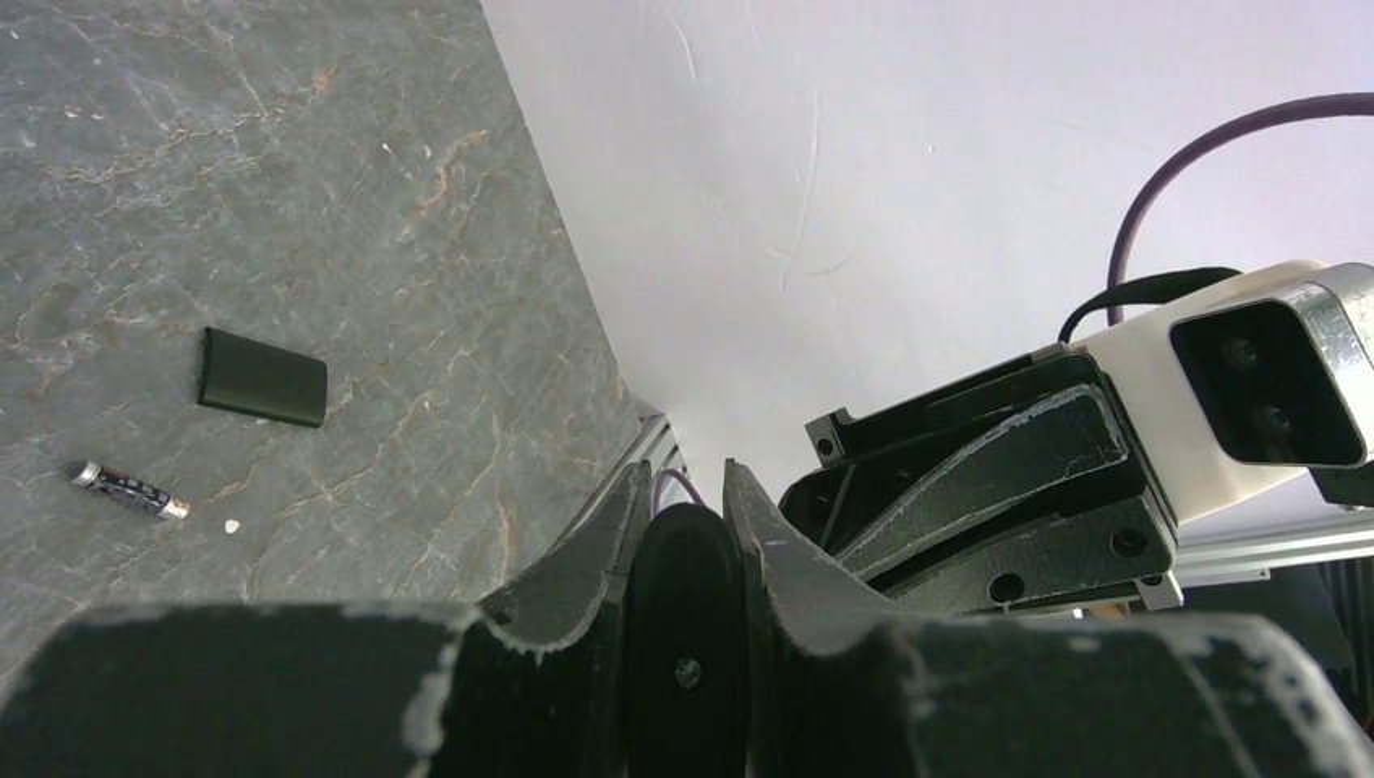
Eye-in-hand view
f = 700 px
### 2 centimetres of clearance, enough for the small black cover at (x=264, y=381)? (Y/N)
N

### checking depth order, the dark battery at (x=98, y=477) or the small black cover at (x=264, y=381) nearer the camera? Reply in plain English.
Between the small black cover at (x=264, y=381) and the dark battery at (x=98, y=477), the nearer to the camera turns out to be the dark battery.

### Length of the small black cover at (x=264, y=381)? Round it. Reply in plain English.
The physical length of the small black cover at (x=264, y=381) comes to roughly 6 centimetres.

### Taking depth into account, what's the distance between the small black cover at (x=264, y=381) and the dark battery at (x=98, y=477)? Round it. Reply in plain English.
The segment joining the small black cover at (x=264, y=381) and the dark battery at (x=98, y=477) has a length of 9 centimetres.

